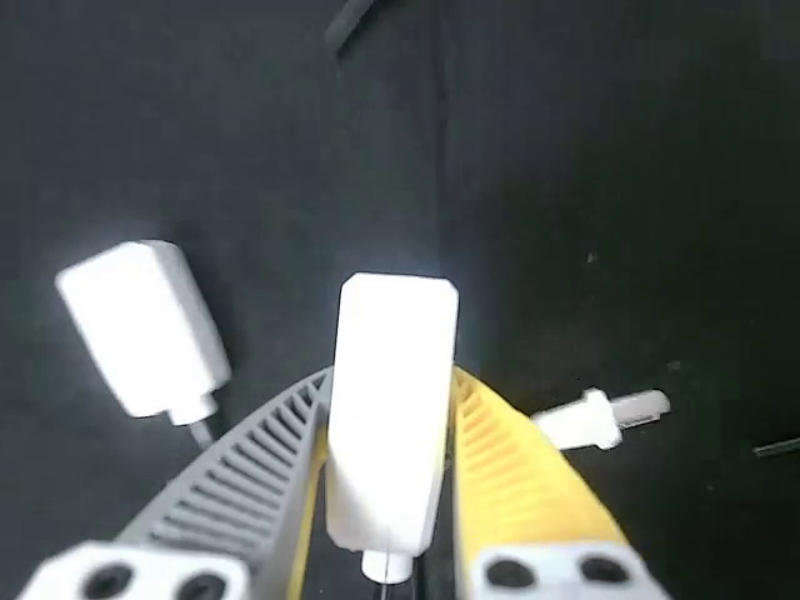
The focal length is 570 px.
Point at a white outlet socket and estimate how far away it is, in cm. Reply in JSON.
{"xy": [394, 330], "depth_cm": 11.0}
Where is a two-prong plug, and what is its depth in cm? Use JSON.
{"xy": [140, 328], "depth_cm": 16.2}
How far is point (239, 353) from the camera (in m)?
0.18
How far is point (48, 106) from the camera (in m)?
0.17
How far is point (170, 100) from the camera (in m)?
0.17
